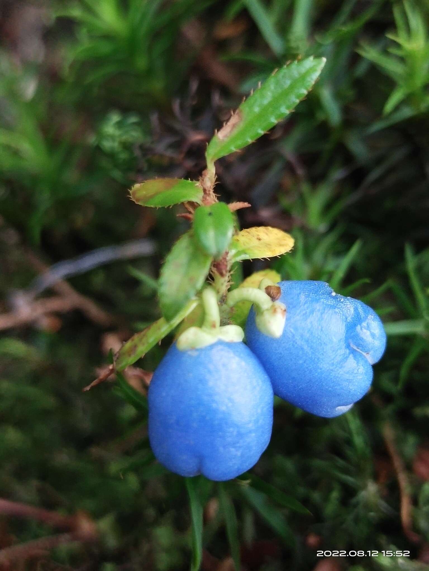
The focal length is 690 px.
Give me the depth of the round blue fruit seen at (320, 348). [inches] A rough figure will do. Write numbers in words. two inches
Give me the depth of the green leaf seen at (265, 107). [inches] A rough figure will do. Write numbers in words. two inches
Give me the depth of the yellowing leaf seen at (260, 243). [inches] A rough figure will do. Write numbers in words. two inches
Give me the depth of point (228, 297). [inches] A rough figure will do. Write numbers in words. two inches
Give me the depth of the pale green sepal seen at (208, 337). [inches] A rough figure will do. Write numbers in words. two inches
